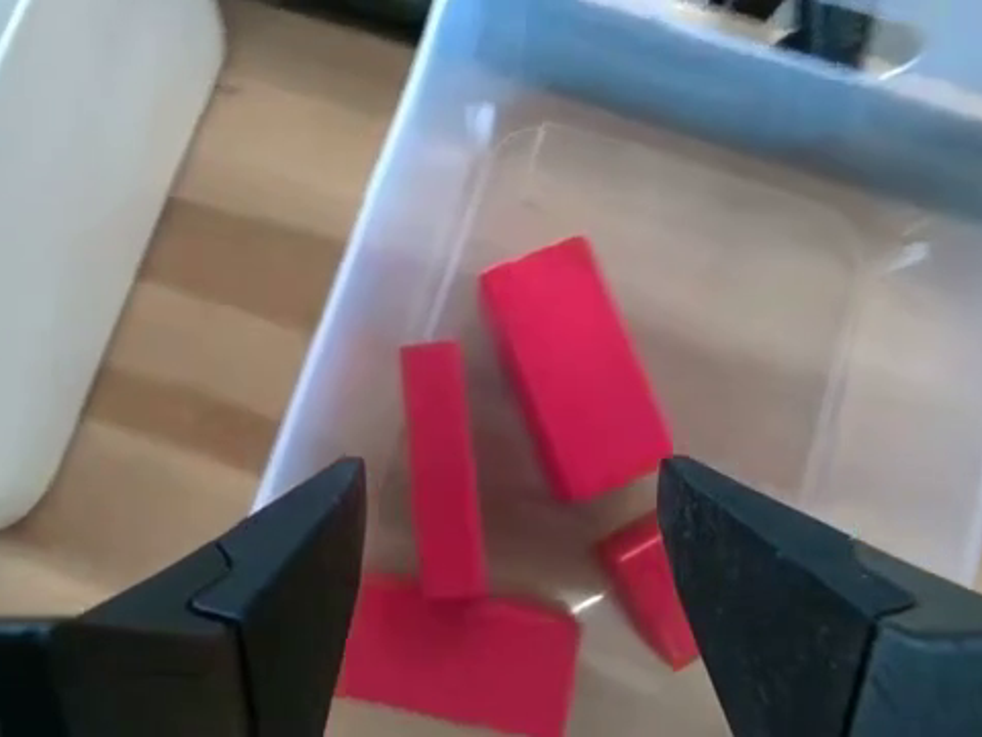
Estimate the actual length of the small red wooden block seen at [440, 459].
~0.060 m

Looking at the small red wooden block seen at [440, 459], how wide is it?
~0.016 m

